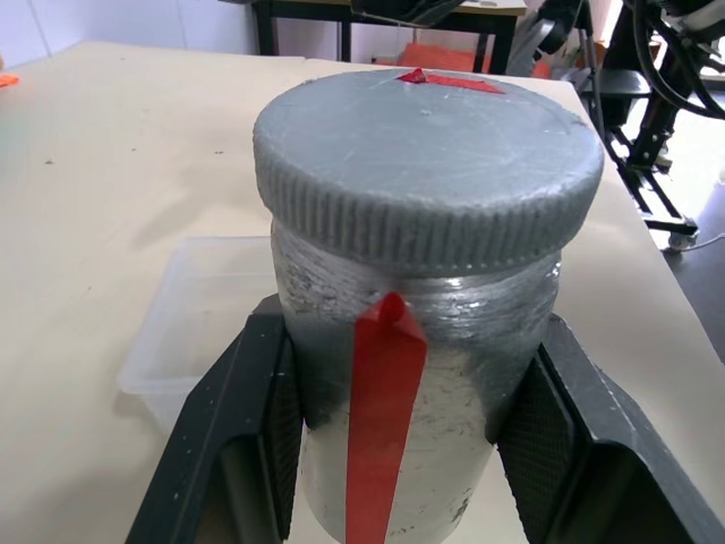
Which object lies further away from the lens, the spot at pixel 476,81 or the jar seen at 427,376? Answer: Of the spot at pixel 476,81 and the jar seen at 427,376, the one sitting further away is the spot at pixel 476,81.
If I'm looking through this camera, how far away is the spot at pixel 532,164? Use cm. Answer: The camera is separated from the spot at pixel 532,164 by 5.8 cm.
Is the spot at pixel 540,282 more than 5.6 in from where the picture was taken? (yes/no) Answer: no
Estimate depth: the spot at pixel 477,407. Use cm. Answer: Seen from the camera, the spot at pixel 477,407 lies at a depth of 6.8 cm.
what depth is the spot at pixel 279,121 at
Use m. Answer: From the viewpoint of this photo, the spot at pixel 279,121 is 0.065 m away.
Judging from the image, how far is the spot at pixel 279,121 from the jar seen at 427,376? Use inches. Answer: A string stretched from the spot at pixel 279,121 to the jar seen at 427,376 would measure 1.7 in.
